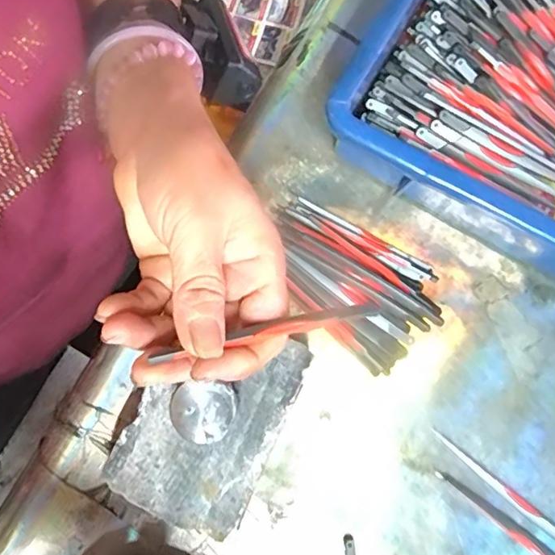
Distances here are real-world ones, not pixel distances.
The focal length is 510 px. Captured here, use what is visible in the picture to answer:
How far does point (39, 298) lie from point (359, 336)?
0.706 ft

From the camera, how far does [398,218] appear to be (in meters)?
0.357

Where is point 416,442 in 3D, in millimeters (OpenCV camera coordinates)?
(87, 103, 335)

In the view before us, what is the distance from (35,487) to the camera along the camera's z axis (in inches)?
12.46

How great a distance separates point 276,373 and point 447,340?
0.393ft

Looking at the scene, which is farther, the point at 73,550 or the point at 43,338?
the point at 43,338

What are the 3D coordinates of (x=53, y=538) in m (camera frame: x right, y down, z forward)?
(-0.135, 0.156, 0.313)

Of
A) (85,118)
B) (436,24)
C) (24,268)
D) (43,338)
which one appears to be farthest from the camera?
(43,338)

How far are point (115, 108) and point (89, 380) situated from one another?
0.179 metres

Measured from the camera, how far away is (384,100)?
32.4 cm

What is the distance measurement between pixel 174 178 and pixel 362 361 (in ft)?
0.610

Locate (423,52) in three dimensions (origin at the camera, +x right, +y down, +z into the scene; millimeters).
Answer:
(95, -147, 330)

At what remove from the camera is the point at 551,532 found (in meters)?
0.333

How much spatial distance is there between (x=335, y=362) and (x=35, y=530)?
0.683ft

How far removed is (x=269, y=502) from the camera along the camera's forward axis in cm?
32.3

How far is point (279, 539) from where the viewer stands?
1.050 ft

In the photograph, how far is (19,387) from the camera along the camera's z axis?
38.1cm

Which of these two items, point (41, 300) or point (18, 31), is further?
point (41, 300)

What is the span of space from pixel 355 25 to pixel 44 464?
0.368m

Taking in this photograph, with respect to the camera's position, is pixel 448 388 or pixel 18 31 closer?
pixel 18 31

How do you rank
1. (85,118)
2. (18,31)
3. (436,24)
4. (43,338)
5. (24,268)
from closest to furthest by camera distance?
(18,31) → (85,118) → (24,268) → (436,24) → (43,338)

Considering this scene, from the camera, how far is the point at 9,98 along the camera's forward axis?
221 mm

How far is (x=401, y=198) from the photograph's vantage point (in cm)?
35.7
